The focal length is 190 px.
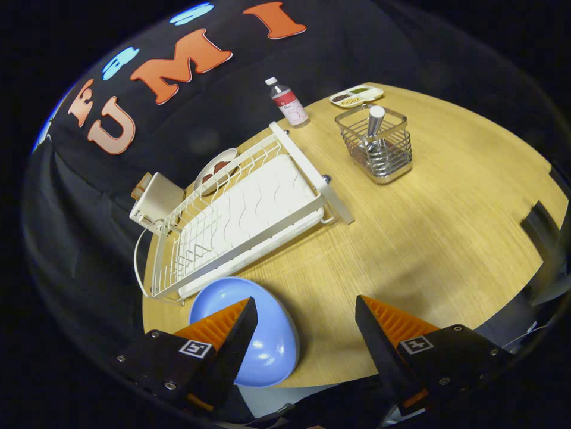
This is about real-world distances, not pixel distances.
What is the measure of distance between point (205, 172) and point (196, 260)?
39.2 cm

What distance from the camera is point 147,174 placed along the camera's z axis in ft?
1.83

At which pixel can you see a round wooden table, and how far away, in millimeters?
[440,238], 154 millimeters

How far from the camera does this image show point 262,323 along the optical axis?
208mm

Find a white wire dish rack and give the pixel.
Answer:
[238, 220]

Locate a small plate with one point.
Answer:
(214, 170)

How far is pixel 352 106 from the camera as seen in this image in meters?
0.44

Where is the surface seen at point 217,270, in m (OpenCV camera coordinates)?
(-0.112, 0.103, 0.295)

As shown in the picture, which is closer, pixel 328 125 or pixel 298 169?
pixel 298 169

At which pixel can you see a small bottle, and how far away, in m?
(286,102), 0.425 m

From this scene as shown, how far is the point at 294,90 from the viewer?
59.5 centimetres

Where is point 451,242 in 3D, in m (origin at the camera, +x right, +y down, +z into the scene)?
(0.169, 0.031, 0.144)

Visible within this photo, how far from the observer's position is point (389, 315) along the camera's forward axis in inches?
3.73

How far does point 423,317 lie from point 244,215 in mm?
344

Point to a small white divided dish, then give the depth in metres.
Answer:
[357, 95], 0.454 metres

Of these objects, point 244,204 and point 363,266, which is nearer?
point 363,266

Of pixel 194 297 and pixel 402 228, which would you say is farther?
pixel 194 297

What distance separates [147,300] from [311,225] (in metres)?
0.60

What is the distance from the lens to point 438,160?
0.20 meters

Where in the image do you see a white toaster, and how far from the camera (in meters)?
[157,199], 0.516 meters

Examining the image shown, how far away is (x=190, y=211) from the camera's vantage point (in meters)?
0.57

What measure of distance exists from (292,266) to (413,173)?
0.22 metres

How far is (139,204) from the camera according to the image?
1.513 feet
